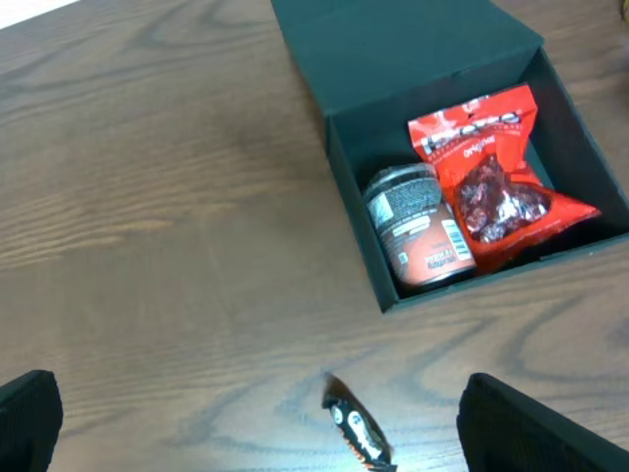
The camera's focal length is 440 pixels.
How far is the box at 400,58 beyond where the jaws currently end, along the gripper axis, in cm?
about 37.7 cm

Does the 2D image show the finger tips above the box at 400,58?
no

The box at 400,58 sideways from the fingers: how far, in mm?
right 138 mm

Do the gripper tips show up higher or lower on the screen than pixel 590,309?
lower

